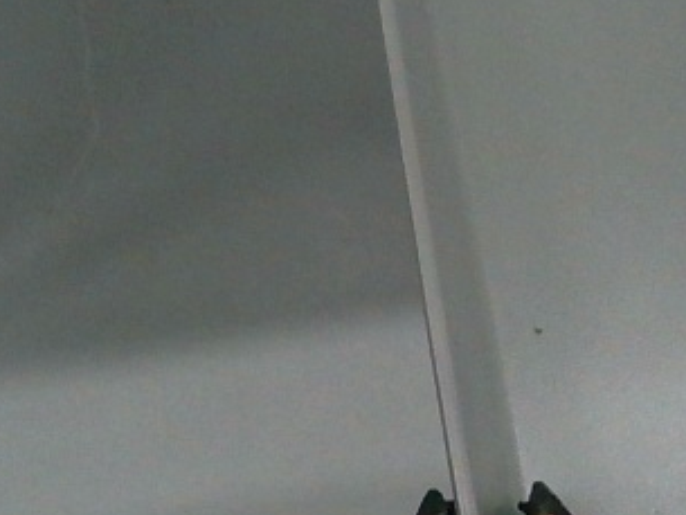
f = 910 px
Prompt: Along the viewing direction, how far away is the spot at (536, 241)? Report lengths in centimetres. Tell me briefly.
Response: Relative to the camera, the spot at (536, 241) sits at a depth of 11.8 cm.

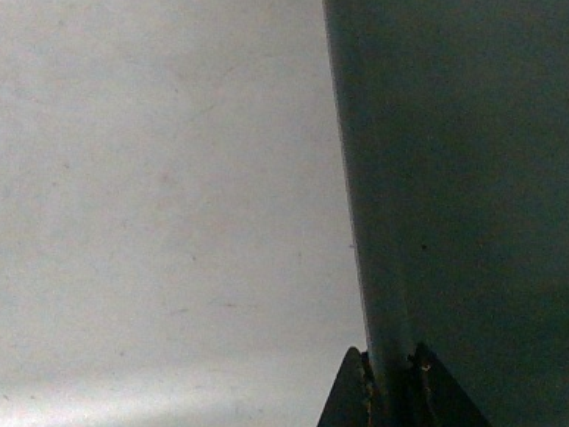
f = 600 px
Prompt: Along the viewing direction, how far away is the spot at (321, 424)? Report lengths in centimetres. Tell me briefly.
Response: Relative to the camera, the spot at (321, 424) sits at a depth of 7.7 cm.

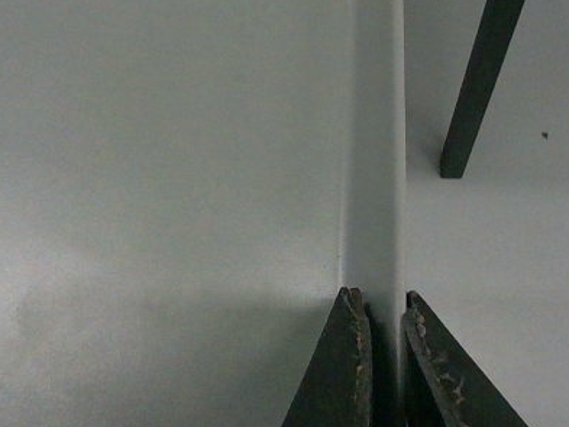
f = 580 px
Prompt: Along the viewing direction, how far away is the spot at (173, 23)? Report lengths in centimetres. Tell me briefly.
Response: Relative to the camera, the spot at (173, 23) sits at a depth of 13.1 cm.

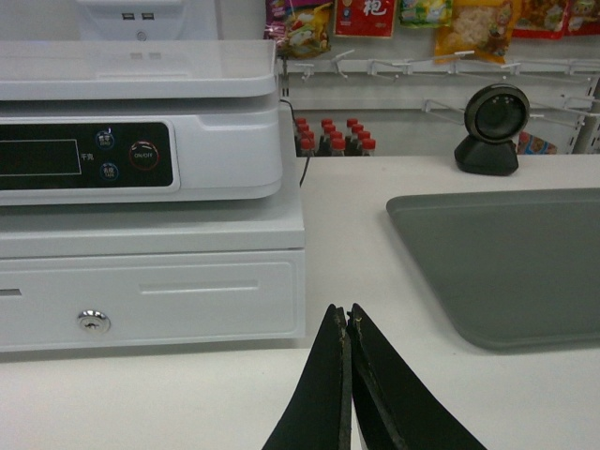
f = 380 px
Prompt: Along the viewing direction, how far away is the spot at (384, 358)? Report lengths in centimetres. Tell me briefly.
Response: Relative to the camera, the spot at (384, 358) sits at a depth of 7.8 cm.

